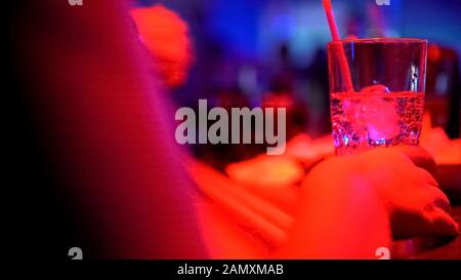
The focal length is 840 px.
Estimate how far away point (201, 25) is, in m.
0.742
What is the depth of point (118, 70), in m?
0.712
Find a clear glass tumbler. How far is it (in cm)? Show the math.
Location: (376, 92)
Edges: (362, 151), (389, 38)
Span in the image = √((389 - 362)² + (151 - 38)²) = 116 px
True span ≈ 9.3 cm
Distance from the camera = focal length × true span / span in the image = 840 × 9.3 / 116 = 67.3 cm
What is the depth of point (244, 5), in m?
0.747
